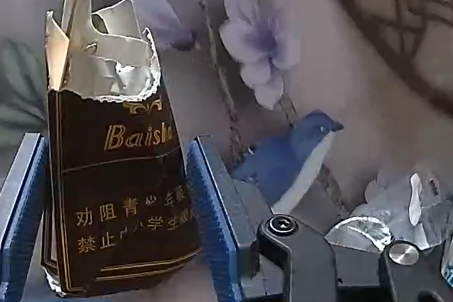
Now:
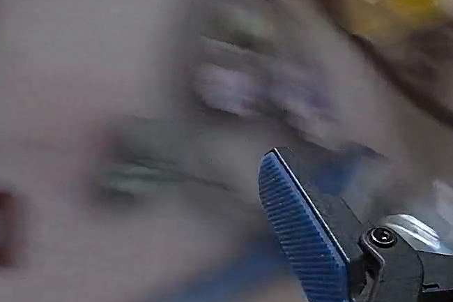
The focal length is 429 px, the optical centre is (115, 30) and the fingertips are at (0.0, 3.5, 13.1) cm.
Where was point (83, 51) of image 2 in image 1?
out of view
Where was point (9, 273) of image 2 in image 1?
out of view
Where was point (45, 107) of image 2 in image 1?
out of view
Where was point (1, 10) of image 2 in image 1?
out of view
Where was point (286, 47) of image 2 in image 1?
out of view
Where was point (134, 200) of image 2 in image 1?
out of view
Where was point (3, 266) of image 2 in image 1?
out of view
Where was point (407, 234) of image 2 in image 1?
[353, 229]
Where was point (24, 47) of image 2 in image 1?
out of view
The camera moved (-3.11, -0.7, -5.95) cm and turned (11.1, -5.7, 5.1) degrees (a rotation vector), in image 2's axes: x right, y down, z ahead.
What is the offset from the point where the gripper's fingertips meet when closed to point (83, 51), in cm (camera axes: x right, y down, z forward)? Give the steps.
Same point in image 1: out of view, so can't triangulate
Depth ≈ 22.6 cm
Right of the camera = (x - centre x) · depth / focal length = (83 - 115) · 22.6 / 429 = -1.7 cm
Down from the camera = (y - centre y) · depth / focal length = (51 - 30) · 22.6 / 429 = 1.1 cm
Offset = (right, down, depth) - fingertips = (-1.7, 1.1, 22.6) - (0.0, 3.5, 13.1) = (-1.7, -2.4, 9.5) cm
Between the fingers? no
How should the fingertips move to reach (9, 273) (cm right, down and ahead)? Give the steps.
Same point in image 1: out of view, so can't triangulate
Depth ≈ 16.8 cm
Right of the camera ≈ -4.8 cm
Down from the camera ≈ 11.0 cm
Offset = (right, down, depth) - fingertips = (-4.8, 11.0, 16.8) - (0.0, 3.5, 13.1) = (-4.8, 7.5, 3.7) cm
Between the fingers? no
